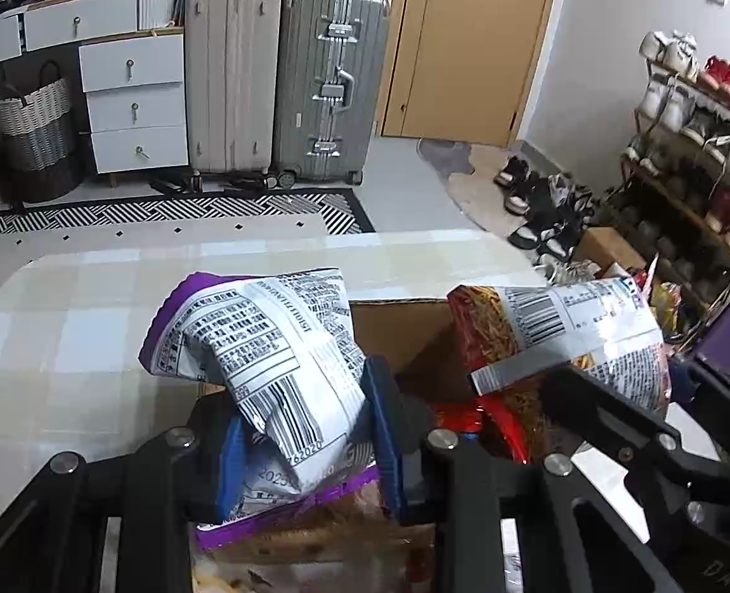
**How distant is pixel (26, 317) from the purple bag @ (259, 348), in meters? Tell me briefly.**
Straight-line distance, the purple bag @ (259, 348) to pixel (26, 317): 0.405m.

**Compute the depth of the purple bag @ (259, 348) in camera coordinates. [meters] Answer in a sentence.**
The purple bag @ (259, 348) lies at roughly 0.100m from the camera.

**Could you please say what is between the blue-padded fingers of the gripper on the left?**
A crinkled white packet with purple edges

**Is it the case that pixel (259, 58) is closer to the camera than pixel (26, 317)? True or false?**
False

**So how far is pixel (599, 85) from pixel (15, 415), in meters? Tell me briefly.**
Straight-line distance, pixel (599, 85) to pixel (15, 415): 2.367m.

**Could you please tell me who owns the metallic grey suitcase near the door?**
I'm sorry, but the photo can't show who owns the suitcase.

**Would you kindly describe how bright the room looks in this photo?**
Fairly well lit indoors

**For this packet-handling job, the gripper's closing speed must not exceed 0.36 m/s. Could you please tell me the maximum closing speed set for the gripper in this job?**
The gripper's maximum closing speed is 0.36 m/s.

